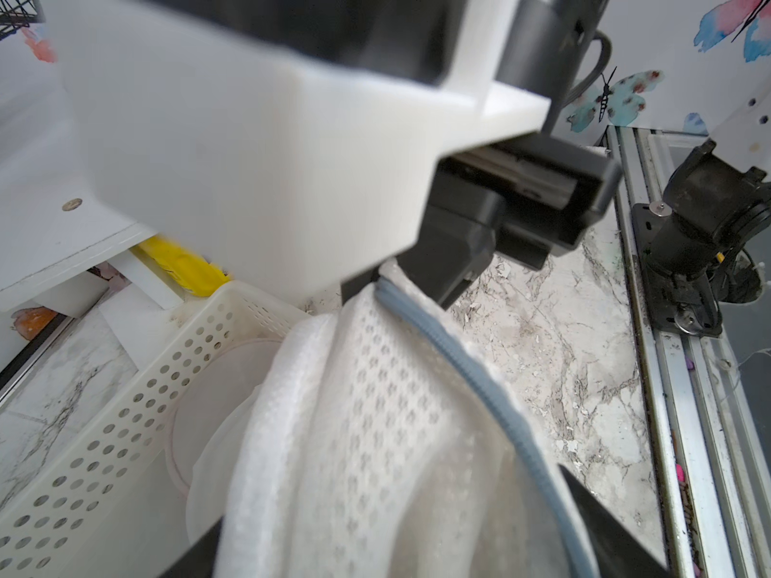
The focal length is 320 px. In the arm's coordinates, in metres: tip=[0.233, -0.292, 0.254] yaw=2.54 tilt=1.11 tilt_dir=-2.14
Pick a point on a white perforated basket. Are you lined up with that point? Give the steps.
White perforated basket: pixel (44, 526)
Going straight down, the gripper lands at: (435, 529)
Offset right in the image ≈ -0.316 m
Offset up in the image ≈ 0.001 m
Image right, in the arm's axes = (cos(yaw), sin(yaw)) = (cos(2.54), sin(2.54)) = (-0.824, 0.566)
Image up, in the arm's axes = (-sin(yaw), cos(yaw)) = (-0.566, -0.824)
Move = offset right × image right + offset up × image up = -0.316 × (-0.824, 0.566) + 0.001 × (-0.566, -0.824) = (0.260, -0.180) m
Goal = tip + move = (0.233, -0.292) + (0.260, -0.180) = (0.493, -0.472) m
Length of the move = √(0.260² + (-0.180)²) = 0.316 m
Lined up (within 0.02 m)? 0.316 ≥ 0.02, so no
